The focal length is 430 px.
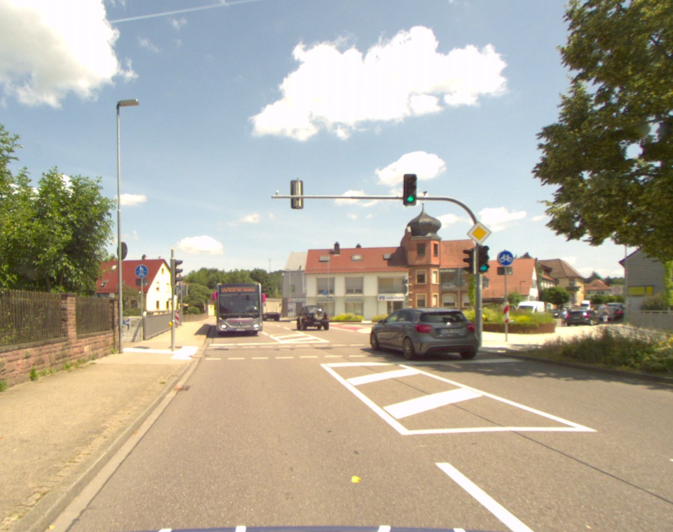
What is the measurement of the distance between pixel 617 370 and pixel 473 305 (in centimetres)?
4191

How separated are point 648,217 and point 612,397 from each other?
628cm

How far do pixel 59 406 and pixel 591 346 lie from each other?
1188cm

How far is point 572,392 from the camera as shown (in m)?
8.60

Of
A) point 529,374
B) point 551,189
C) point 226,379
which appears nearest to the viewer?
point 226,379

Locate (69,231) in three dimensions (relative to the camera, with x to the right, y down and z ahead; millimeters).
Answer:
(-6632, -913, 9551)

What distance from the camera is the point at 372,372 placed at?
10356 mm

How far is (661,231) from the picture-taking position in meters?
10.3

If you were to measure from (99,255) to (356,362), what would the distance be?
820cm

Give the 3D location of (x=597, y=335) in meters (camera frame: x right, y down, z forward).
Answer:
(5.88, 1.74, 11.50)

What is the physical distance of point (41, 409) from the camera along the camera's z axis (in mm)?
5679

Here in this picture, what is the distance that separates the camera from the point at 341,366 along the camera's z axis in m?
11.4

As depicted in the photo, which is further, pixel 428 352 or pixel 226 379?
pixel 428 352

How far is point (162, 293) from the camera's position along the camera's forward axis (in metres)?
58.5

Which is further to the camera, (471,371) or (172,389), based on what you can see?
(471,371)

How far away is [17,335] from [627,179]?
13.7 m

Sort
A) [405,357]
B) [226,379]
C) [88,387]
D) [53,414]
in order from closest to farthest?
[53,414] → [88,387] → [226,379] → [405,357]

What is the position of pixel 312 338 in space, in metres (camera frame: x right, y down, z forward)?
(-1.35, 3.72, 21.68)

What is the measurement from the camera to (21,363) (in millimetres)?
6723

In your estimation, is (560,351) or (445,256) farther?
(445,256)

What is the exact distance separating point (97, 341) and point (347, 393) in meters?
7.64

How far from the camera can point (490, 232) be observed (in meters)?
16.0

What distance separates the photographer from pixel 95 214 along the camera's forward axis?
404 inches
